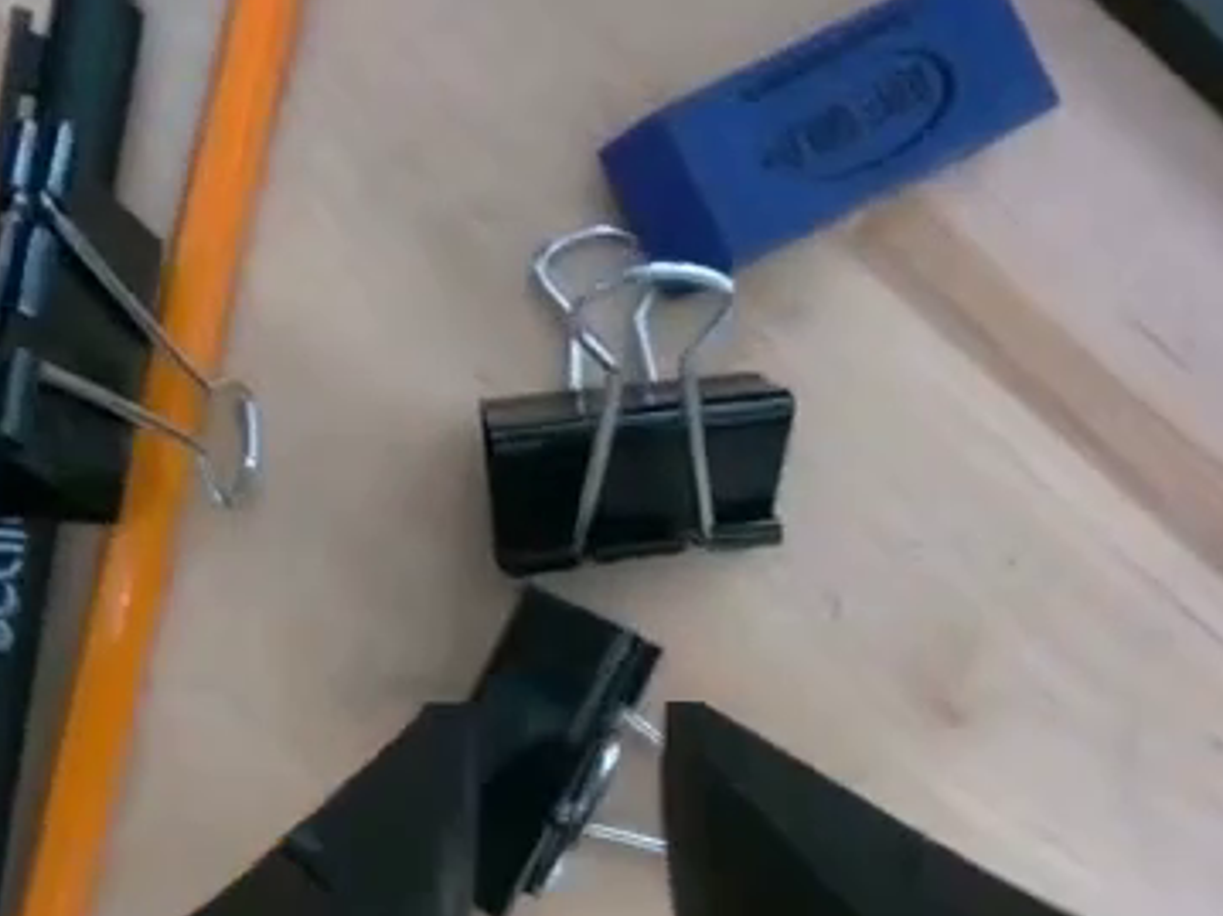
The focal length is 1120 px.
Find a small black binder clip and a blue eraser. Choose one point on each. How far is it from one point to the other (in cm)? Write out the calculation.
Small black binder clip: at (635, 461), depth ~ 12.3 cm
Blue eraser: at (914, 83), depth ~ 12.7 cm
Gap across the image ~ 5.5 cm
Depth gap = 12.7 - 12.3 = 0.4 cm
Distance = sqrt(gap across the image**2 + depth gap**2) = sqrt(5.5**2 + 0.4**2) = 5.5 cm
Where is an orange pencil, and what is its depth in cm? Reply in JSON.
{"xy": [66, 870], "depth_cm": 12.7}
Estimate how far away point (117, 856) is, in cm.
13.0
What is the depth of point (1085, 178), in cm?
13.4
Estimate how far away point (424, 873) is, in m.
0.071
